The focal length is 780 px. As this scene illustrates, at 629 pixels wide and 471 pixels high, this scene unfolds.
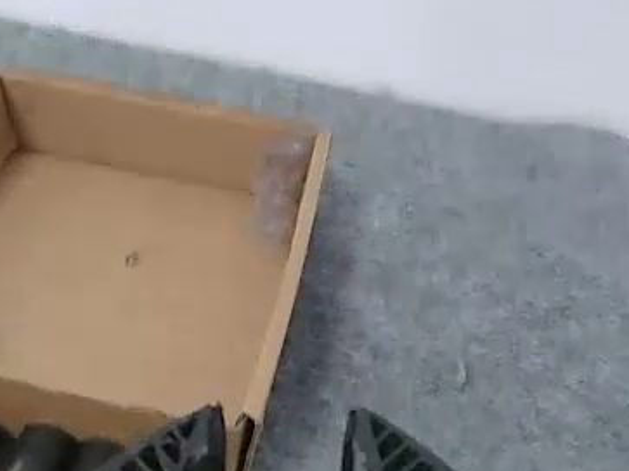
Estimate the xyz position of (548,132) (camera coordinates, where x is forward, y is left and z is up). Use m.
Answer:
(0.430, -0.126, 0.055)

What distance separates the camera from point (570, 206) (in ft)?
1.25

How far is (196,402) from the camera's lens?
10.48 inches

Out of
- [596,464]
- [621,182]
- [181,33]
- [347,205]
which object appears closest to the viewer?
[596,464]

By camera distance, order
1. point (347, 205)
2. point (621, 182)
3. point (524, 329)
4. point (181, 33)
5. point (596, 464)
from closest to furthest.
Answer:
point (596, 464)
point (524, 329)
point (347, 205)
point (621, 182)
point (181, 33)

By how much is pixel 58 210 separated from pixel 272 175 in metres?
0.09

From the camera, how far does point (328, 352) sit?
0.29 metres

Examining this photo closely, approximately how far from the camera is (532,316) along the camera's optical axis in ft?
1.05

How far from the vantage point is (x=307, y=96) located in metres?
0.43

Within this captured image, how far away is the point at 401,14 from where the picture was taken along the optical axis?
0.42 meters

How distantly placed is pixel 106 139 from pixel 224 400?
0.482ft

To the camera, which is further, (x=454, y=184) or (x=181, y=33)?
(x=181, y=33)

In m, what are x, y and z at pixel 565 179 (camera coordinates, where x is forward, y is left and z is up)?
(0.398, -0.126, 0.028)

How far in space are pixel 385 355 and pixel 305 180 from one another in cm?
8.2

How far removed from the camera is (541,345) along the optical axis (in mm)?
308

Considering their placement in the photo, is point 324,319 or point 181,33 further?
point 181,33

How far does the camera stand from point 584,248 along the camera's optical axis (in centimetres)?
35.7

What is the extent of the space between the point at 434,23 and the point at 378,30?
3.0cm

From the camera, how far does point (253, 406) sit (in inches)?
8.71

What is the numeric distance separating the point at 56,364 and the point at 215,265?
0.247ft

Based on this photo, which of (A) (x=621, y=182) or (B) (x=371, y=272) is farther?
(A) (x=621, y=182)

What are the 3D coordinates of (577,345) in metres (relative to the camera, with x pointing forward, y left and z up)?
(0.311, -0.104, -0.044)

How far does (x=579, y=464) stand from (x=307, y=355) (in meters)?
0.10
